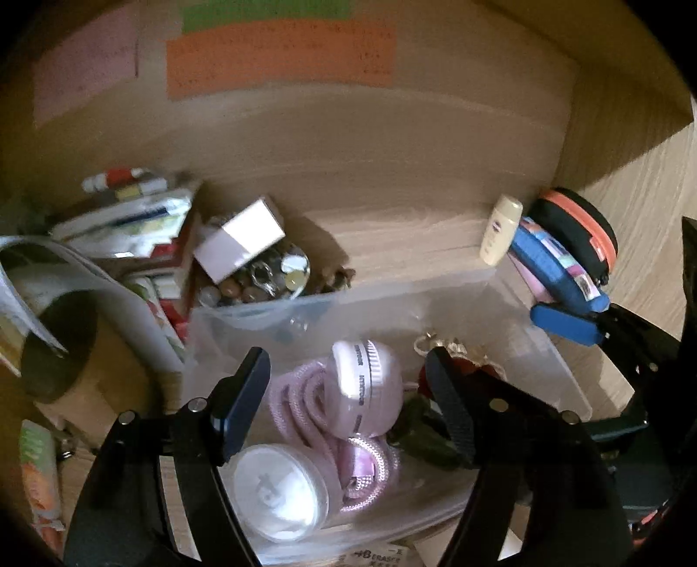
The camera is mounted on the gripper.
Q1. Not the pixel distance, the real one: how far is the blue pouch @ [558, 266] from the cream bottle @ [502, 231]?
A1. 9.0 cm

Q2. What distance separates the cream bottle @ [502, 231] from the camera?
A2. 30.8 cm

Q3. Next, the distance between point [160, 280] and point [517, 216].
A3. 37.7 cm

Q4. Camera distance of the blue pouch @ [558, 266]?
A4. 25.9 cm

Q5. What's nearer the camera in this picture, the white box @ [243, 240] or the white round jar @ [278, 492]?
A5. the white round jar

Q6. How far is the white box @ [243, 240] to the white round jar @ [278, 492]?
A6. 17.2 cm

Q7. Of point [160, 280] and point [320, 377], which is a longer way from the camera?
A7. point [320, 377]

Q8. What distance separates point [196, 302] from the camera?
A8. 19.8 cm

